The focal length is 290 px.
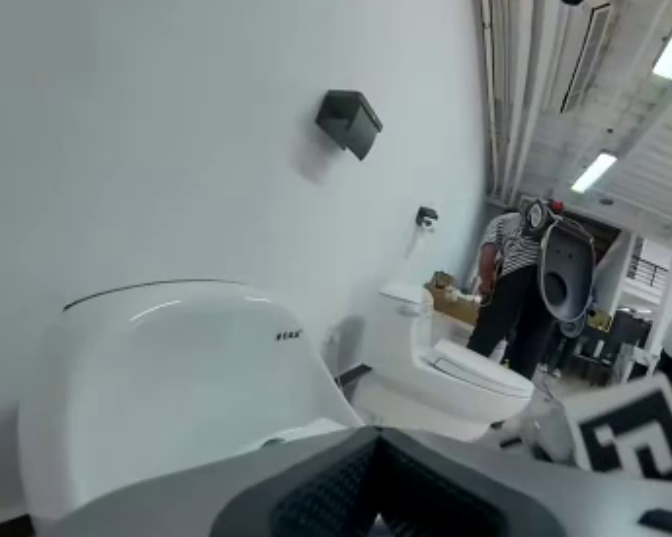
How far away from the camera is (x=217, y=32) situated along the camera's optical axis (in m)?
0.45

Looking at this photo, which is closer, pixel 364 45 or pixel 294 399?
pixel 294 399

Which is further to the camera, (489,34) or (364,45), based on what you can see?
(489,34)

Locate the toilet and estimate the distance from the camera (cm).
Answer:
(174, 360), 26.5 cm

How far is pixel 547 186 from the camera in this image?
355.3 centimetres

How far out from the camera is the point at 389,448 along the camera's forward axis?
88 millimetres

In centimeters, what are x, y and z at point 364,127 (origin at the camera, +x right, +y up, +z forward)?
(7.0, 38.4, 76.2)

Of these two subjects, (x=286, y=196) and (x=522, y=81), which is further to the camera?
(x=522, y=81)

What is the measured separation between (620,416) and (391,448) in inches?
5.27

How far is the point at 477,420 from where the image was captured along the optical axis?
0.94 m

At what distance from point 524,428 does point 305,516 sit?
0.553 feet

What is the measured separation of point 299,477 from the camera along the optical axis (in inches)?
2.74

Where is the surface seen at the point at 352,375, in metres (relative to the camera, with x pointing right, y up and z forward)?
(0.077, -0.551, 1.447)

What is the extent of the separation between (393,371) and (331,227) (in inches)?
24.29

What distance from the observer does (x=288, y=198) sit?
0.77 m

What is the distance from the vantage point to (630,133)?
1.99 meters

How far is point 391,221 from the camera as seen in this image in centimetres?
140.0

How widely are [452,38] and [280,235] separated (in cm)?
145.3
